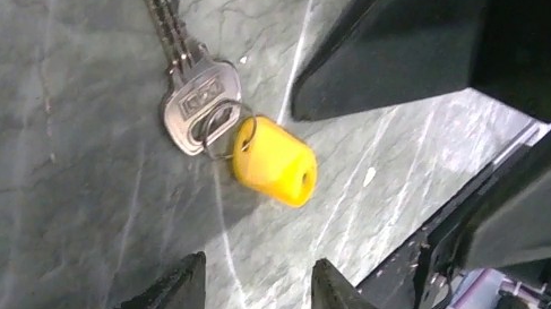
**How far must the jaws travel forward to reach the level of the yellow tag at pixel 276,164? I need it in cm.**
2.7 cm

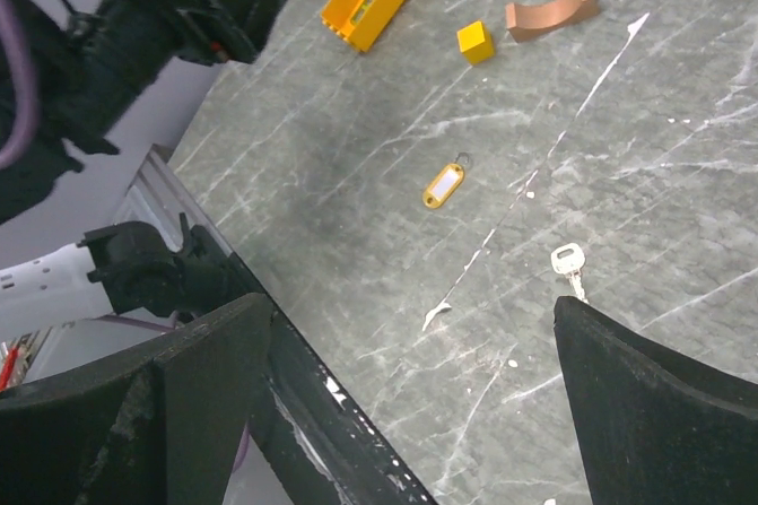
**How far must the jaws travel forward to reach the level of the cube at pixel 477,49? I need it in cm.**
35.3 cm

